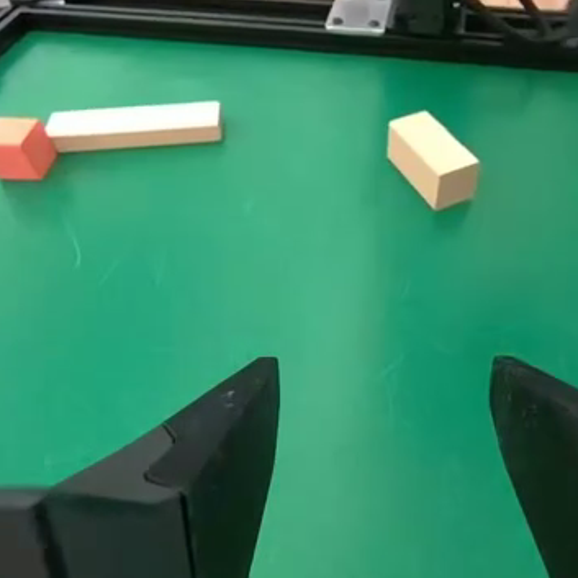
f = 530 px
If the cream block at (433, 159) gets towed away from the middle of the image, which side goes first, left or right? right
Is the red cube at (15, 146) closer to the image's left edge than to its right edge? yes
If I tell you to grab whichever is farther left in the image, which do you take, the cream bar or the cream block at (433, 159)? the cream bar
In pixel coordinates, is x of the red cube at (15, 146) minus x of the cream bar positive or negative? negative
